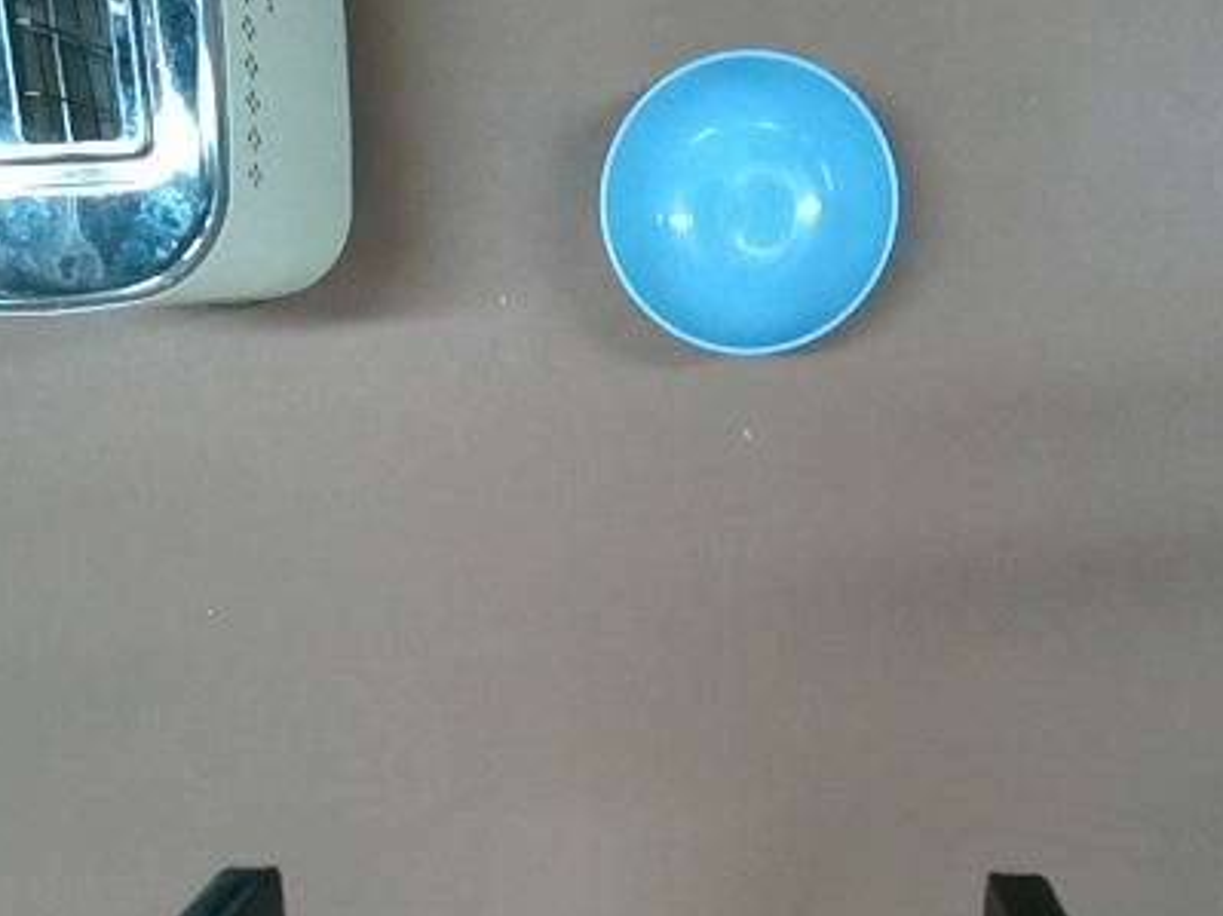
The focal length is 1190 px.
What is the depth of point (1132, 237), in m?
0.590
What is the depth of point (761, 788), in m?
0.641
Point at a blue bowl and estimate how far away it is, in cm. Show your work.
Pixel: (749, 170)
Endpoints: (749, 50), (749, 353)
Apparent size = 353 - 50 = 303 px
Physical size ≈ 13.6 cm
Depth = focal length * physical size / apparent size = 1190 * 13.6 / 303 = 53.4 cm
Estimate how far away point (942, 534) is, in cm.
61.7
